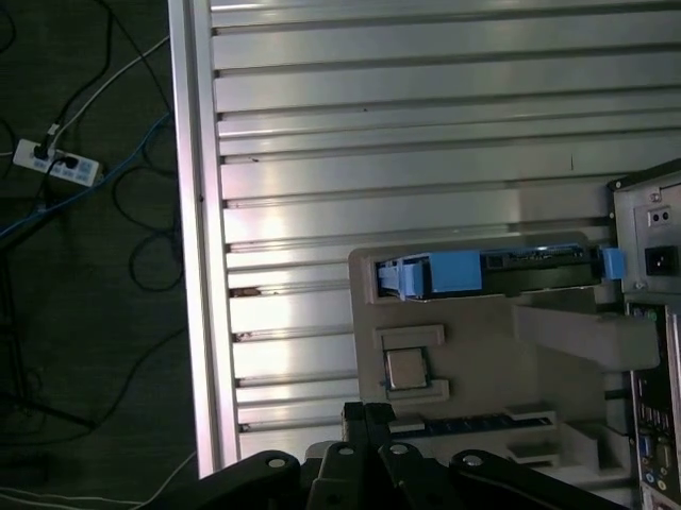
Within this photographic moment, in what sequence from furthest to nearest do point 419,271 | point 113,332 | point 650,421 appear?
1. point 113,332
2. point 650,421
3. point 419,271

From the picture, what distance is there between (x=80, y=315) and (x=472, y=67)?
4.004 ft

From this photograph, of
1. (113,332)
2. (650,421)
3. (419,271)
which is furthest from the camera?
(113,332)

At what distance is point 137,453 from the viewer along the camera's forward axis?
118.0 centimetres

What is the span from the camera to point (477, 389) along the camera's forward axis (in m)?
0.37

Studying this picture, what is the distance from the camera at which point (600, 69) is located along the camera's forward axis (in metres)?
0.39

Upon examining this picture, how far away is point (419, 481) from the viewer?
9.6 cm

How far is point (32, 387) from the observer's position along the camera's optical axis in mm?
1176

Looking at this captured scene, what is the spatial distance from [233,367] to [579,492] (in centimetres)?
32.1

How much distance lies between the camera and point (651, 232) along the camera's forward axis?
1.164 feet

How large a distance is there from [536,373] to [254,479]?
0.34m

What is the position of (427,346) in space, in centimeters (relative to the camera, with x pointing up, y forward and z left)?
(-7.6, 36.8, -7.8)

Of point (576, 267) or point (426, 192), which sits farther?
point (426, 192)

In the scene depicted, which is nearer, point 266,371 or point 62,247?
point 266,371

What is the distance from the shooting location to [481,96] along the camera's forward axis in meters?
0.39

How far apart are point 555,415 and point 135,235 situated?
1.16 m

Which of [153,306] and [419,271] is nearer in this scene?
[419,271]

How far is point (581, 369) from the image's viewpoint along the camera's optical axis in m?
0.37

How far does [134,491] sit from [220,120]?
120.6 centimetres

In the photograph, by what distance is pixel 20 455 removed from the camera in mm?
1168

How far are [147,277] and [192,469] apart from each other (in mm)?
557

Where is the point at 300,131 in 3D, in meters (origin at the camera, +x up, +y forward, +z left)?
(0.118, 0.385, 0.034)

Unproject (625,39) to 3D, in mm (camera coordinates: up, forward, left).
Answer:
(208, 394, -271)
